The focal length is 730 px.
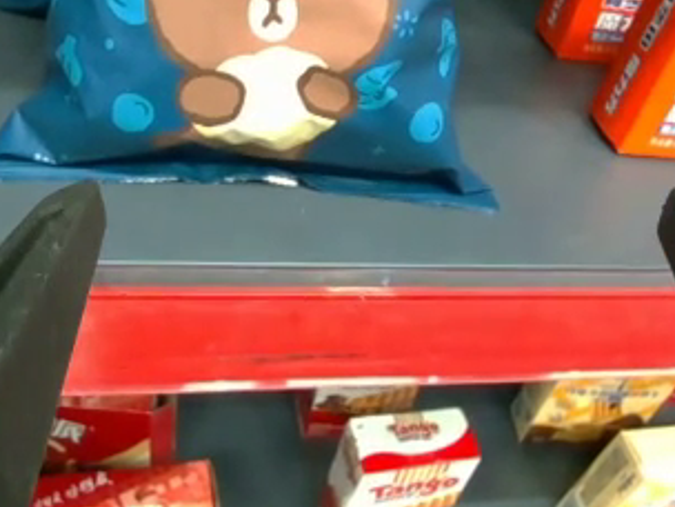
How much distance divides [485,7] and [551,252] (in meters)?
0.236

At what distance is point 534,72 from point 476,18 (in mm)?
62

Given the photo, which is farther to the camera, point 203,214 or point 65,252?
point 203,214

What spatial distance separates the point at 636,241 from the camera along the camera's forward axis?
33.4cm

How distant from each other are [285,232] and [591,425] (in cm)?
53.5

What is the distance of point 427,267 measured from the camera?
298 mm

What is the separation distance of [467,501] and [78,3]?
1.894ft

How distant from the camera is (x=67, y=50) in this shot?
26.1cm

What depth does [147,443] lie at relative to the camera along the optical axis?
58.4 cm

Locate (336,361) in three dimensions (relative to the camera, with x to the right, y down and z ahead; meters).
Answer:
(0.000, 0.043, 0.291)

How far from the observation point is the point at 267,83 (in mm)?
265

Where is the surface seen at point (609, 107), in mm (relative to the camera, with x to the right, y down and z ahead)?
(146, -78, 385)

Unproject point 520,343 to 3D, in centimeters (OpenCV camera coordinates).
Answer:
(7.8, 3.8, 31.0)

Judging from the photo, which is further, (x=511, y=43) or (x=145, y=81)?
(x=511, y=43)

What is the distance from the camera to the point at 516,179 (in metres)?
0.352

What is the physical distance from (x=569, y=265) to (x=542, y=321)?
0.090 feet

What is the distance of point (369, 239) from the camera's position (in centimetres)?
30.2

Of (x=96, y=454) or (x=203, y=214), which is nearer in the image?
(x=203, y=214)

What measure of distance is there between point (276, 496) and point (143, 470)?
0.153m

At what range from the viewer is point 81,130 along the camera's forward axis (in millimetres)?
271

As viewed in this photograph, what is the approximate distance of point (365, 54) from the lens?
268 mm

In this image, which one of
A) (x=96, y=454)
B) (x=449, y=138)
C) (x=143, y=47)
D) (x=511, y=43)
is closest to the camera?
(x=143, y=47)

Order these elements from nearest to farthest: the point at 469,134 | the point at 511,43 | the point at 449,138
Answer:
1. the point at 449,138
2. the point at 469,134
3. the point at 511,43
